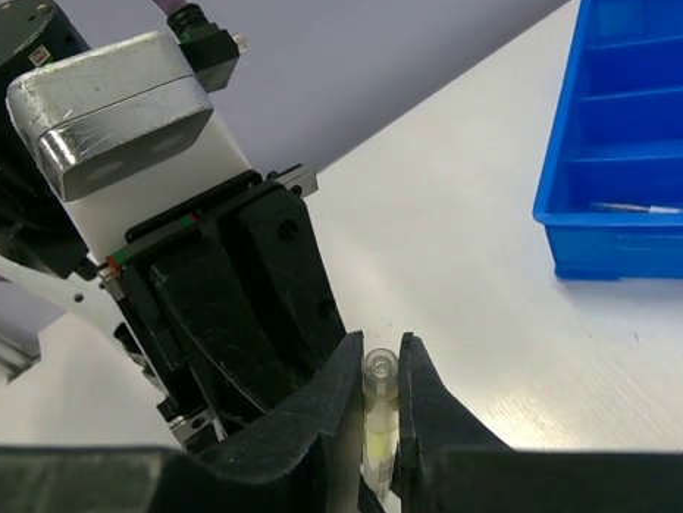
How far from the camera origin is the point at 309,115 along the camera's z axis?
75.2 cm

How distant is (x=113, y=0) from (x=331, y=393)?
0.611 m

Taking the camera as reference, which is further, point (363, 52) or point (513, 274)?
point (363, 52)

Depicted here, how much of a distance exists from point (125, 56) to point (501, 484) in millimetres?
144

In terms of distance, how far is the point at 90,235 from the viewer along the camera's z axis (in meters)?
0.186

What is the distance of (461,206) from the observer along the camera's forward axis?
0.597 meters

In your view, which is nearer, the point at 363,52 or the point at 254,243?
the point at 254,243

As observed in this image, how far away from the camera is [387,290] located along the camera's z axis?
570mm

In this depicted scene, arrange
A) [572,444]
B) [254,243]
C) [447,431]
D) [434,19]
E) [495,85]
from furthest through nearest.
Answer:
1. [434,19]
2. [495,85]
3. [572,444]
4. [254,243]
5. [447,431]

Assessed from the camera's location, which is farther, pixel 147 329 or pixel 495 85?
pixel 495 85

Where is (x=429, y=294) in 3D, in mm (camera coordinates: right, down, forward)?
(84, 36, 541)

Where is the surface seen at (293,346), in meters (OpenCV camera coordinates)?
(-0.016, 0.031, 0.202)

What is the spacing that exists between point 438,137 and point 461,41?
18.6cm

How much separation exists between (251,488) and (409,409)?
0.051 metres

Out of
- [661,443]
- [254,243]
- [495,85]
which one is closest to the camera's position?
[254,243]

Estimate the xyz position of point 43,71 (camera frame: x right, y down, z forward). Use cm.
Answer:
(-6.8, -4.2, 14.1)

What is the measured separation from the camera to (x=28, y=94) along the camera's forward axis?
5.53 inches

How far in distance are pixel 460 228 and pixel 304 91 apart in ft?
0.939

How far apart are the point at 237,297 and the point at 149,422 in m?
0.464

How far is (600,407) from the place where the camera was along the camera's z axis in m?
0.403

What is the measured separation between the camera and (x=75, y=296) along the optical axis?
1.473ft

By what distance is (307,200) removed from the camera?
0.718 m

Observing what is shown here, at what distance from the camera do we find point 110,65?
14.6 centimetres
